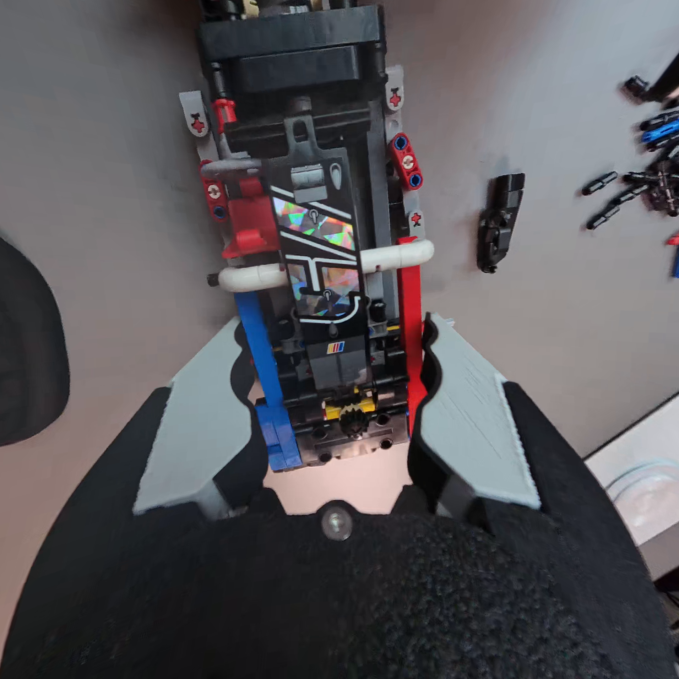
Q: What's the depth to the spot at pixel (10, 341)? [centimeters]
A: 13.5
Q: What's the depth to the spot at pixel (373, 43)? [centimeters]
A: 8.6
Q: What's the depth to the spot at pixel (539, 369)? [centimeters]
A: 20.3
